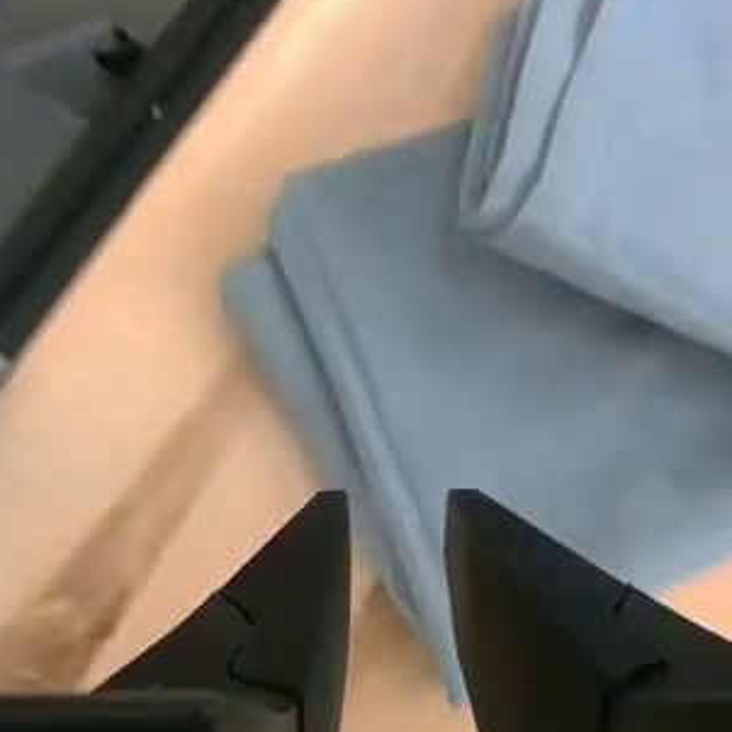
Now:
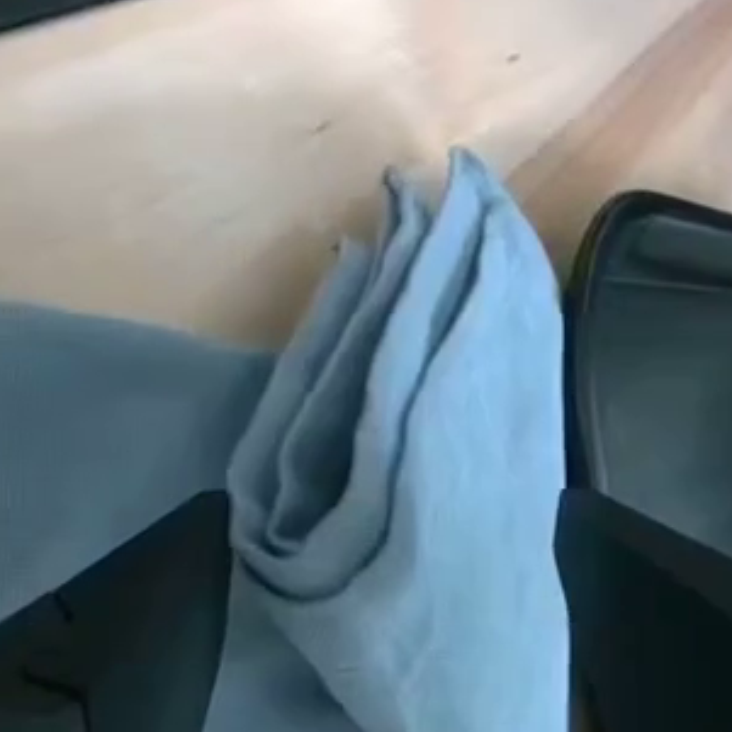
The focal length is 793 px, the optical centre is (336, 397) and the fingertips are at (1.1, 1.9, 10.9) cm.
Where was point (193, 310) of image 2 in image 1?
[441, 111]
